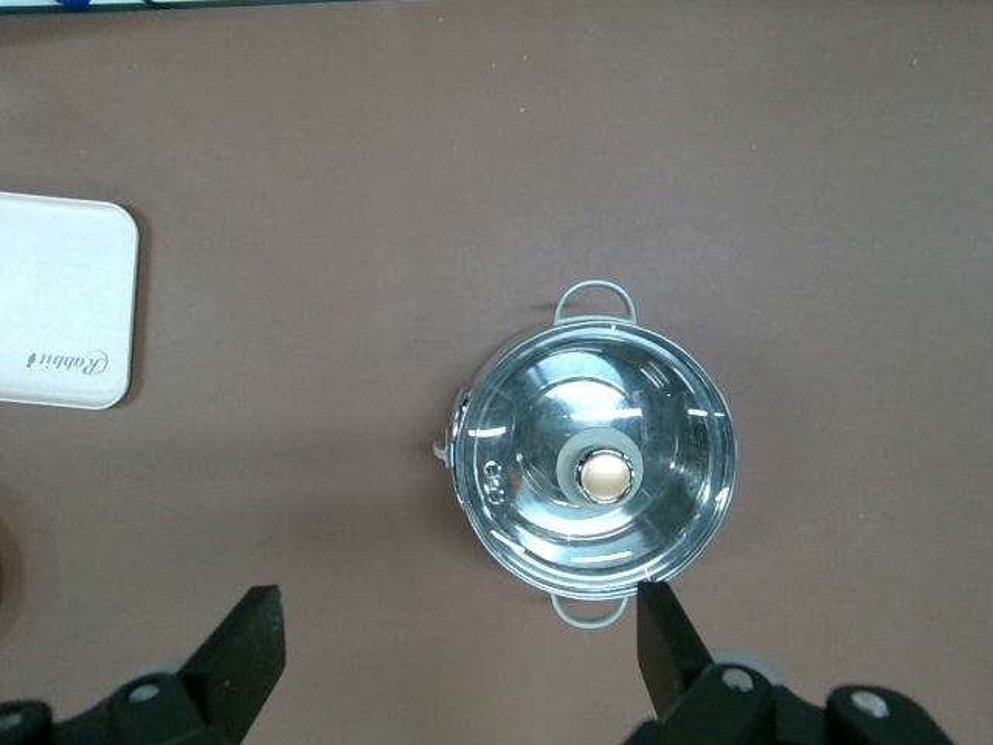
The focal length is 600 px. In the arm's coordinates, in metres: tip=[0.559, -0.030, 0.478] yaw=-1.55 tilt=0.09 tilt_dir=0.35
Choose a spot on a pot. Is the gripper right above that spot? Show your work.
Pot: at (587, 449)
Going straight down, the gripper lands at: (497, 421)
Error right in the image: about 0.073 m
Error up in the image: about -0.011 m
Image right, in the arm's axes = (cos(yaw), sin(yaw)) = (cos(-1.55), sin(-1.55)) = (0.021, -1.000)
Image up, in the arm's axes = (-sin(yaw), cos(yaw)) = (1.000, 0.021)
Move = error right * image right + error up * image up = 0.073 * (0.021, -1.000) + (-0.011) * (1.000, 0.021) = (-0.009, -0.073) m
Target = tip + move = (0.559, -0.030) + (-0.009, -0.073) = (0.550, -0.103) m
Distance to move = sqrt((-0.009)^2 + (-0.073)^2) = 0.074 m
Lined up (within 0.02 m)? 0.074 >= 0.02, so no
